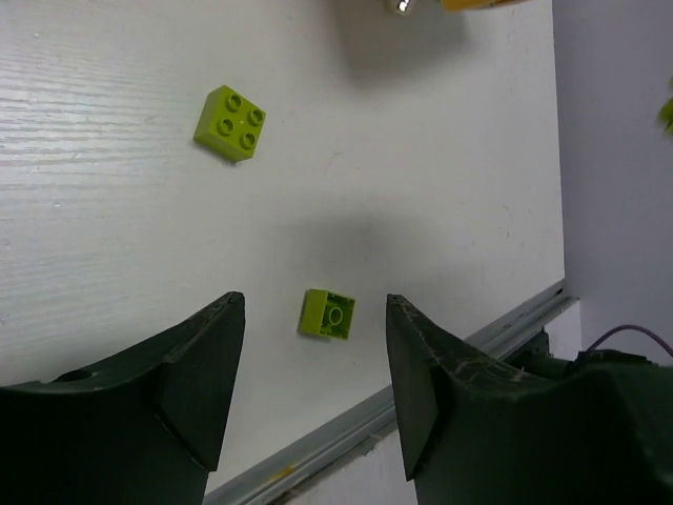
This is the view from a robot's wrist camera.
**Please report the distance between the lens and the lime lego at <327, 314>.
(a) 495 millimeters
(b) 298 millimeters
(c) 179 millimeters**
b

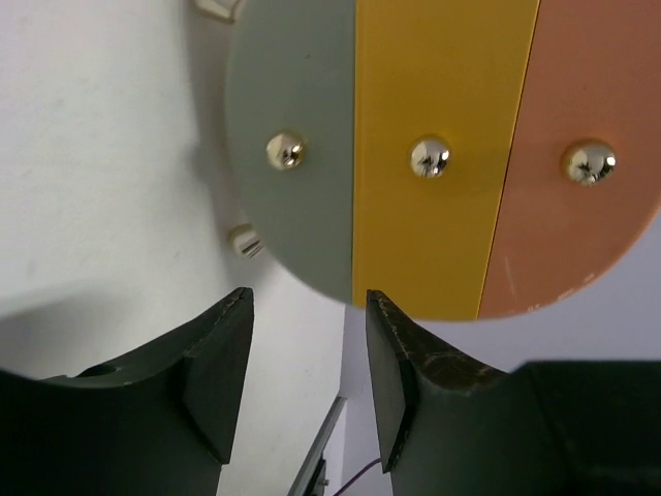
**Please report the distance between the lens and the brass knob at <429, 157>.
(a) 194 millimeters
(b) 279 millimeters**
a

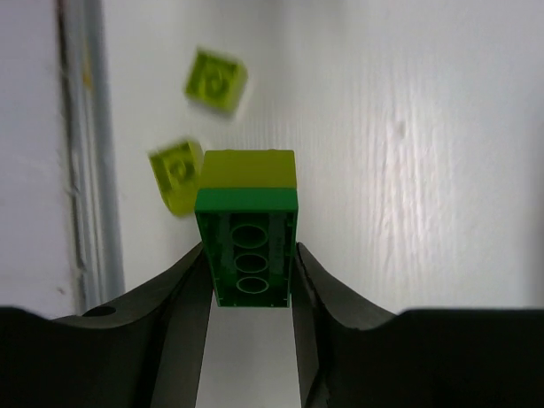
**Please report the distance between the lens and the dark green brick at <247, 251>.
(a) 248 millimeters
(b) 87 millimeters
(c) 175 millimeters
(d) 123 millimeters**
d

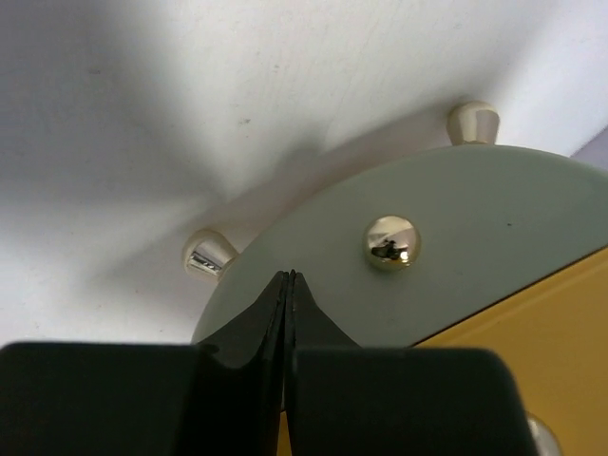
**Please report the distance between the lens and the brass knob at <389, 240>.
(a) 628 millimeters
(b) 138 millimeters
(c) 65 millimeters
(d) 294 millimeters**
b

